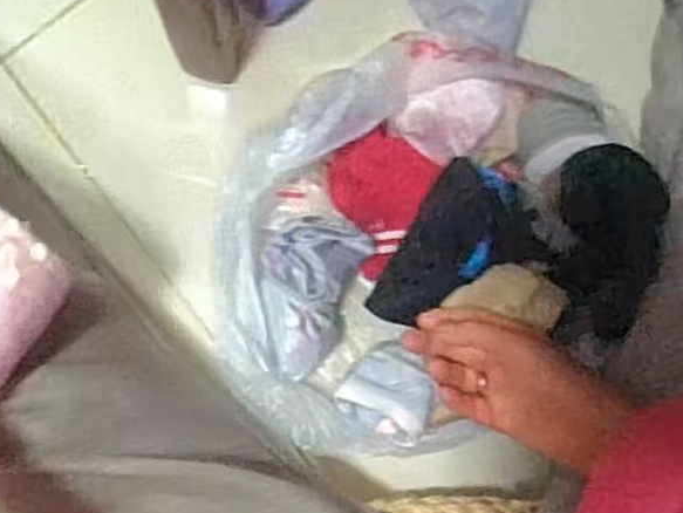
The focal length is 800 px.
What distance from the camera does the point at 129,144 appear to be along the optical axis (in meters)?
0.623

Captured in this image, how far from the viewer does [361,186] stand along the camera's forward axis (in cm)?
59.4

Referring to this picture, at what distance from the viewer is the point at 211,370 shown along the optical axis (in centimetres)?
55.7

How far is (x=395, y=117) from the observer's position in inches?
22.83

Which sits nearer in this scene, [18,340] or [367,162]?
[18,340]

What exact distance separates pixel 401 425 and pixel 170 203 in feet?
0.808

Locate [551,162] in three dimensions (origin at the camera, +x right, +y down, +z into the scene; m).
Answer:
(0.147, -0.066, 0.597)

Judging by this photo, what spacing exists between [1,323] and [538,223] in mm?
374

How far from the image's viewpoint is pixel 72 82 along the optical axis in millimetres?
624

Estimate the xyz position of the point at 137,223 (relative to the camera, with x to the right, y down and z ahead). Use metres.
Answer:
(-0.159, -0.026, 0.617)

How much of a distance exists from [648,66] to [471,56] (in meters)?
0.179

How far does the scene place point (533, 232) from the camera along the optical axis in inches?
23.42

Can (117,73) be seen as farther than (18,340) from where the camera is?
Yes

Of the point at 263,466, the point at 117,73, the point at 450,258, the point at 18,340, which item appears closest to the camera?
the point at 18,340

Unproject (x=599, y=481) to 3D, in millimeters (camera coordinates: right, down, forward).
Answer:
(144, 128, 459)

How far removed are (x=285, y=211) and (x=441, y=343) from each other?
0.509 feet

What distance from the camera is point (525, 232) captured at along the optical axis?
0.595 m

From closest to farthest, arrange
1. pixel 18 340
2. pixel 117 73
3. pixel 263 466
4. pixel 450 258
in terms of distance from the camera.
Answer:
pixel 18 340, pixel 263 466, pixel 450 258, pixel 117 73

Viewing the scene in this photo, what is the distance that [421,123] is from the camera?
57.3 centimetres

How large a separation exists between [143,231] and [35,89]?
0.454 feet

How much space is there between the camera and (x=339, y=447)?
562 millimetres

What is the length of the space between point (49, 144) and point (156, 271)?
128 millimetres
